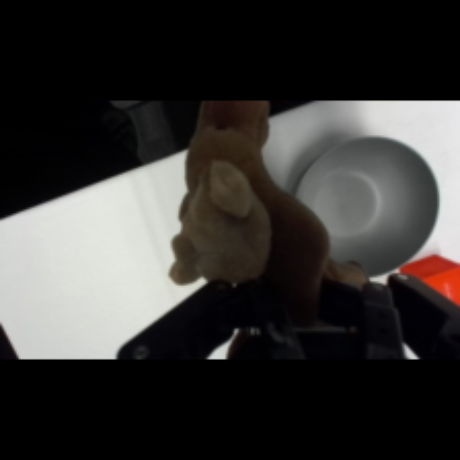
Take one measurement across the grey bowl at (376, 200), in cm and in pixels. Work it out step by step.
Real size: about 16.6 cm
Edge pixels: (343, 146), (408, 260)
Size in pixels = sqrt((408 - 343)^2 + (260 - 146)^2) = 131 px
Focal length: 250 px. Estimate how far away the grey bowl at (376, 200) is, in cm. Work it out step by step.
Distance = focal length * real size / size in pixels = 250 * 16.6 / 131 = 31.7 cm
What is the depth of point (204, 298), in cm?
10.5
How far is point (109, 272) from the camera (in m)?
0.412
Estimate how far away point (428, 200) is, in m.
0.302
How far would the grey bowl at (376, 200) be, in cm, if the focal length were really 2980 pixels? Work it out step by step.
Distance = focal length * real size / size in pixels = 2980 * 16.6 / 131 = 377.6 cm
